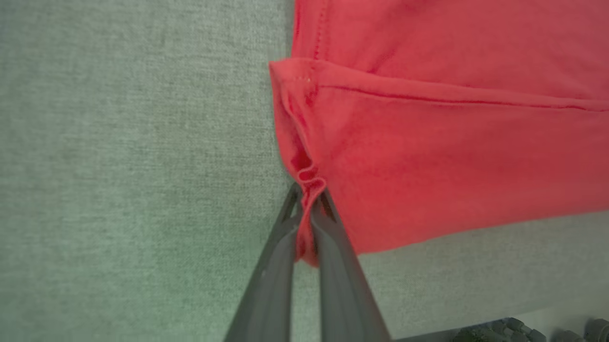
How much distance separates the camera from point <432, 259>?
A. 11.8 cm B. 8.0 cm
A
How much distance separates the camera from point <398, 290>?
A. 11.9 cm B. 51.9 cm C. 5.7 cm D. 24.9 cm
A
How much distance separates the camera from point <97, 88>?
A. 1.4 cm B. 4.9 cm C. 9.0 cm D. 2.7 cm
C
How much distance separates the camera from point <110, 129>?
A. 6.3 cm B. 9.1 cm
B
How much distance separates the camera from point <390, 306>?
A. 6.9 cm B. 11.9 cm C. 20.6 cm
B
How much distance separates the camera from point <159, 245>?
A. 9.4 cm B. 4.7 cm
A
